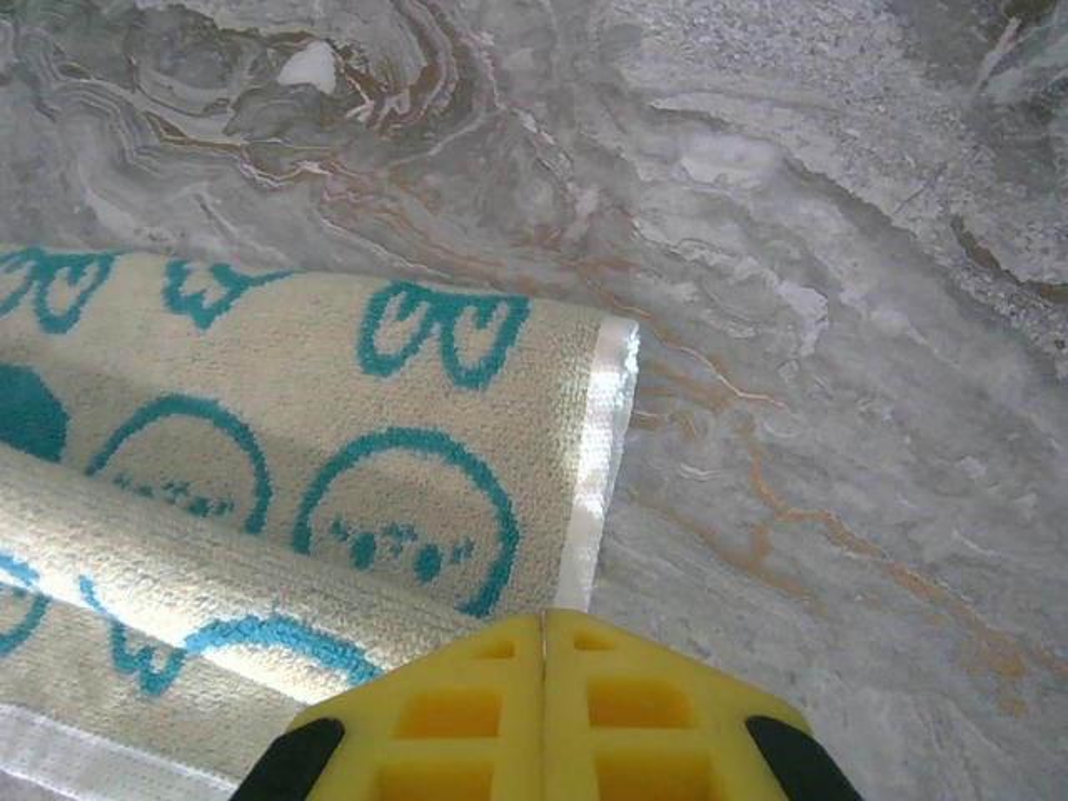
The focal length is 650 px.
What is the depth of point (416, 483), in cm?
14.0
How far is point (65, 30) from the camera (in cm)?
23.3
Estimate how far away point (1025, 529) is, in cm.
13.2
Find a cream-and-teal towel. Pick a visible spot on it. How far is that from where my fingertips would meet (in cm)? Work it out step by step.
Where the fingertips would meet: at (543, 648), depth ≈ 9.3 cm
Cream-and-teal towel: at (217, 424), depth ≈ 15.3 cm
Ahead = object depth - fingertip depth = 15.3 - 9.3 = 6.0 cm
Right of the fingertips ≈ -7.6 cm
Down from the fingertips ≈ -3.0 cm
Total distance = √(ahead² + right² + down²) = √(6.0² + (-7.6)² + (-3.0)²) = 10.1 cm
